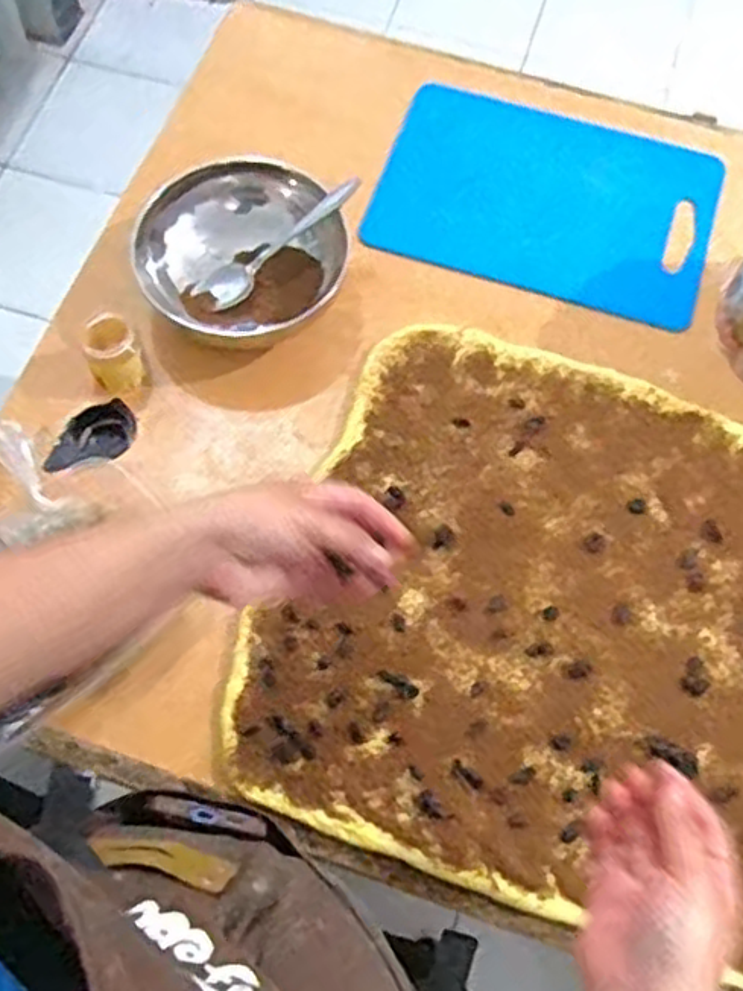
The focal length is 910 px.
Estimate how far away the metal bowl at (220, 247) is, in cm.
74.6
